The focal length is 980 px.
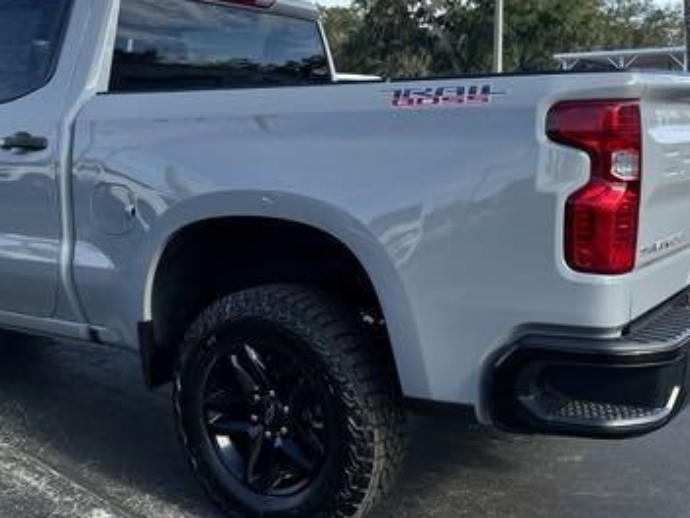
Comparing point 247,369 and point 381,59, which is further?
point 381,59

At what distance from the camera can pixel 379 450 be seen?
3.07m

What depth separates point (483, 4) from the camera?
41754 mm

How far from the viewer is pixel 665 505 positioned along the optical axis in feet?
12.2

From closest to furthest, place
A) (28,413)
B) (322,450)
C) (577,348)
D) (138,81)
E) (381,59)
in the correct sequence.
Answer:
1. (577,348)
2. (322,450)
3. (138,81)
4. (28,413)
5. (381,59)

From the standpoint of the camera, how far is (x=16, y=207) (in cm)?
375

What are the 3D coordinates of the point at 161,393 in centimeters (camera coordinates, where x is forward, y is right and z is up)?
(493, -93, -68)

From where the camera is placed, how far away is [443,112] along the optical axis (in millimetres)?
2761

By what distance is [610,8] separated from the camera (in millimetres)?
51598

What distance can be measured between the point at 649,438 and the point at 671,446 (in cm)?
11

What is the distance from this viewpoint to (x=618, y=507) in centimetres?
368

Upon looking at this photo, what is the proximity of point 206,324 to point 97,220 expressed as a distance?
2.02 feet

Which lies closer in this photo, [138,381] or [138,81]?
[138,81]

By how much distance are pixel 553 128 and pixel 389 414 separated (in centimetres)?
105

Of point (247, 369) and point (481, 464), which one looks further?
point (481, 464)

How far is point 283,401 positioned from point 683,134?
150 cm

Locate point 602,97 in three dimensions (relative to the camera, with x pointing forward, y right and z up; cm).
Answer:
(261, 67, 43)

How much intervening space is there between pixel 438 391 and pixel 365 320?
543 mm

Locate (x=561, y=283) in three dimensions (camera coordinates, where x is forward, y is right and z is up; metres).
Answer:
(2.68, 0.57, -0.06)

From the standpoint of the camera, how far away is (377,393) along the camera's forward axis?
3.09 meters

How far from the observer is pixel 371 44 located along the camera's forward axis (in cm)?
4372

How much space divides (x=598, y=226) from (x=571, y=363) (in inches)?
14.7

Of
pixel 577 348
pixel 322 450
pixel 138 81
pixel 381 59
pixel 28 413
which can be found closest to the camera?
pixel 577 348
